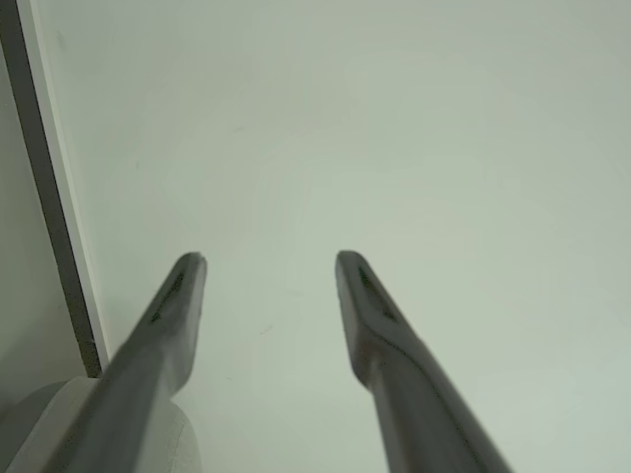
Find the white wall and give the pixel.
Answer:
[480, 121]

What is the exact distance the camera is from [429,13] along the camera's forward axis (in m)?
0.594

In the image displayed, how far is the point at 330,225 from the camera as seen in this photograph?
0.759 meters

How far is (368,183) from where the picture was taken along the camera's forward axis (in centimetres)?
71.9

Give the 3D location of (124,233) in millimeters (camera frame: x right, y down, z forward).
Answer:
(-366, -7, 758)

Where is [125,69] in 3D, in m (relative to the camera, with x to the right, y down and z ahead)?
(-0.297, -0.264, 0.613)

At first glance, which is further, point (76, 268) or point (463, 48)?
point (76, 268)

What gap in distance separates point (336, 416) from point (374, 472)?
9.78 inches

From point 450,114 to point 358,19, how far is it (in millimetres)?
202

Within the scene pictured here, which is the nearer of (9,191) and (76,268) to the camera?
(9,191)

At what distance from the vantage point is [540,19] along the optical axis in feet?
1.972

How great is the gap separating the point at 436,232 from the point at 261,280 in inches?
13.24

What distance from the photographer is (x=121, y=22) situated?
1.902ft

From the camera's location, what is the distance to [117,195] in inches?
28.33

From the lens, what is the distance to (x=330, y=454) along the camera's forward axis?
1.090 m

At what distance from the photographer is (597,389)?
96.5 cm

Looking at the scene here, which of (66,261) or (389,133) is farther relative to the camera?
(66,261)

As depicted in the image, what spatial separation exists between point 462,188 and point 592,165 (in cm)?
19.9
